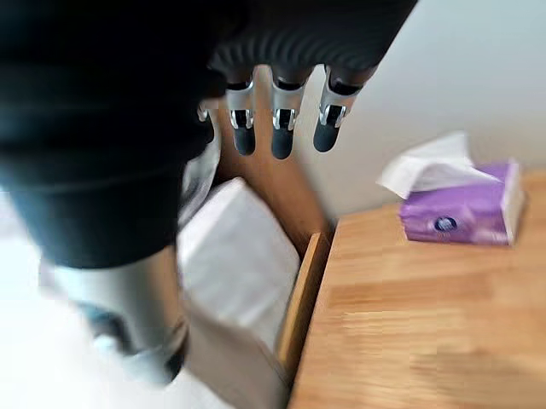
purple tissue box position in the image = 461,210
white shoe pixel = Can't see any white shoe
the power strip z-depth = Not found
